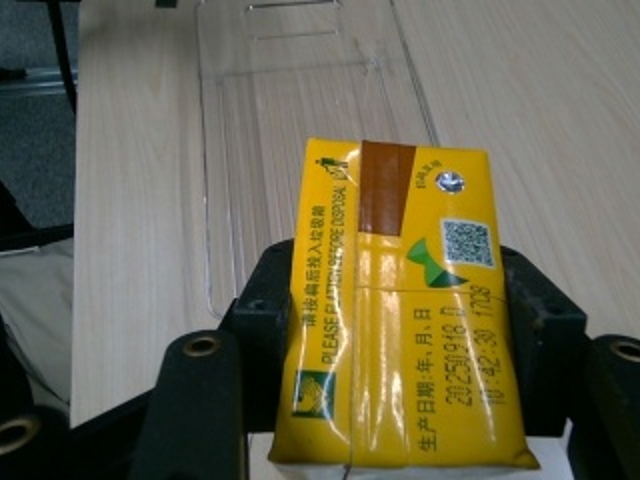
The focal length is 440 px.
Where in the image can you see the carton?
(393, 309)

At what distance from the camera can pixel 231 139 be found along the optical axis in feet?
1.249

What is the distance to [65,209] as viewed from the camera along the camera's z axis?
3.500ft

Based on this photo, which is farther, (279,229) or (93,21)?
(93,21)

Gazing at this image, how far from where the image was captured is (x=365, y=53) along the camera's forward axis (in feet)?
1.383

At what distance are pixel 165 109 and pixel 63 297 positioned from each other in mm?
195

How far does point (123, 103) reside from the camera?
1.298 ft

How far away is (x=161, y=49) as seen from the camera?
42.1cm

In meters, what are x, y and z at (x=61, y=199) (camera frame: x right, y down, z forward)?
(-0.622, -0.099, 1.077)

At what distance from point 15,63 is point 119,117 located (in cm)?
112.8

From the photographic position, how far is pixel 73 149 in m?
1.130

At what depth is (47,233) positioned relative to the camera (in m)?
0.555

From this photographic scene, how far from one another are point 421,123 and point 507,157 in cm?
8.2

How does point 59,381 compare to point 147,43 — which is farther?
point 147,43

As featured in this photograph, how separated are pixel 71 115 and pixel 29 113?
10.9 cm

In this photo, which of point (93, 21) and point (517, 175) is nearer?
point (517, 175)

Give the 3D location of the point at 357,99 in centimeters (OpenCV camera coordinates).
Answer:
(3.5, -13.0, 39.8)

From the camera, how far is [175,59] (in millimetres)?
417
